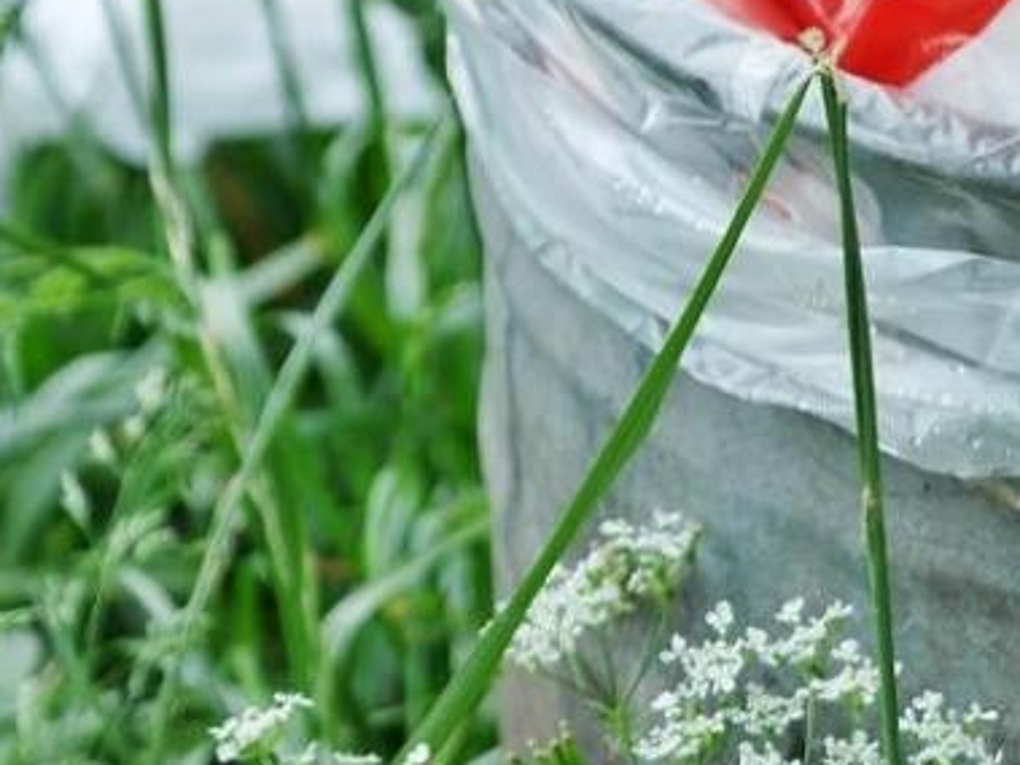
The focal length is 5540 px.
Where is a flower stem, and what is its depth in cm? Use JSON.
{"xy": [604, 464], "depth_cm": 92.3}
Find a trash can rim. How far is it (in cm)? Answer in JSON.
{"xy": [765, 63], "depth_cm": 99.1}
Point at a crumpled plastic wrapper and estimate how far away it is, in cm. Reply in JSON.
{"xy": [103, 57], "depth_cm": 151.2}
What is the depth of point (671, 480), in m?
1.068
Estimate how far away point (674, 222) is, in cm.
103.1
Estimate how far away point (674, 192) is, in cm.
103.0
